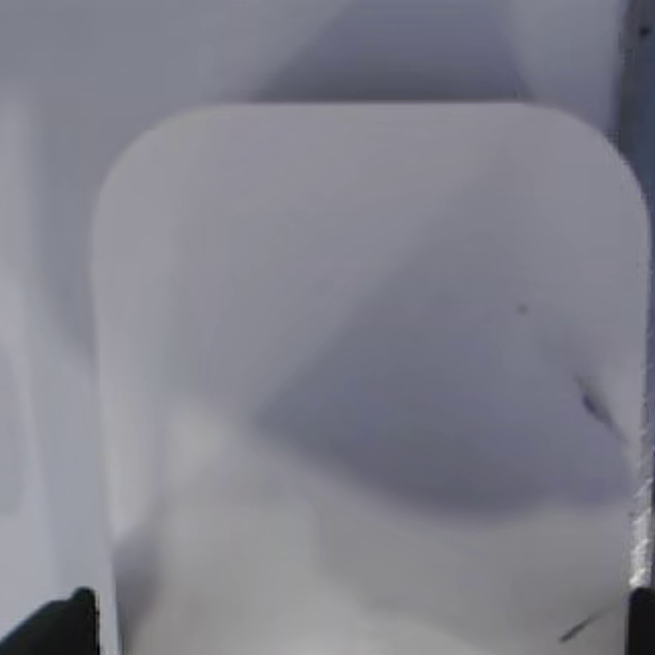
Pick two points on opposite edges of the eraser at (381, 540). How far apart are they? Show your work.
Real size ≈ 6.0 cm
Opposite edges: (114, 540), (633, 540)
Size in the image = 633 - 114 = 519 px
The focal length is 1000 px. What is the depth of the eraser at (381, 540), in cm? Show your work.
Depth = focal length · real size / size in the image = 1000 · 6.0 / 519 = 11.6 cm
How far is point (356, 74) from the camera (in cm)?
13.0
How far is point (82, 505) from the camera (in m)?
0.150
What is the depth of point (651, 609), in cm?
11.3
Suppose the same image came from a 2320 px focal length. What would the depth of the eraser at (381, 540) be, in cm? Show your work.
Depth = focal length · real size / size in the image = 2320 · 6.0 / 519 = 26.8 cm
